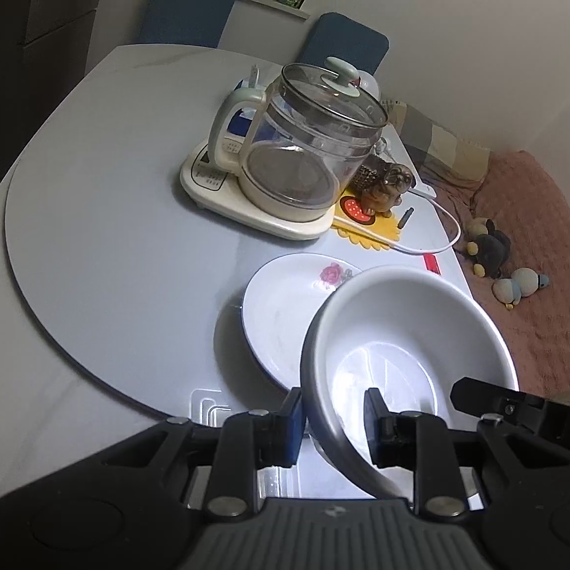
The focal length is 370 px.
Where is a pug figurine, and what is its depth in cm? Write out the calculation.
Pixel: (380, 195)
Endpoints: (374, 182), (401, 202)
Size in the image = √((401 − 374)² + (202 − 182)²) = 34 px
Actual size ≈ 5.9 cm
Depth = focal length × actual size ÷ size in the image = 370 × 5.9 ÷ 34 = 64.2 cm
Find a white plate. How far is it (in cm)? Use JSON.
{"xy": [284, 295], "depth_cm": 43.3}
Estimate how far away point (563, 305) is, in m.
1.41
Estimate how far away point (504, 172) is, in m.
1.82
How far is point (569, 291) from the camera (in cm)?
140.9
